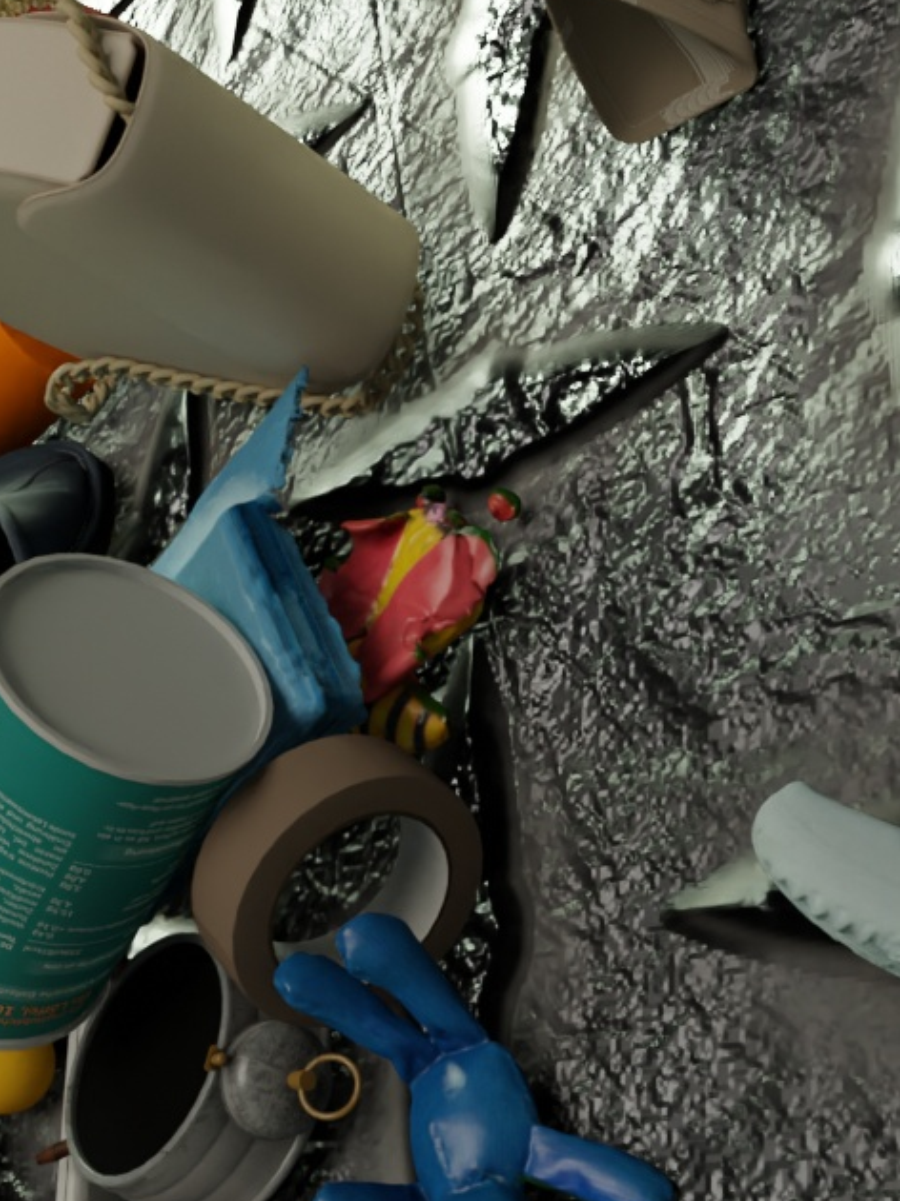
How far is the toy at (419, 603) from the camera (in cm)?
63.9
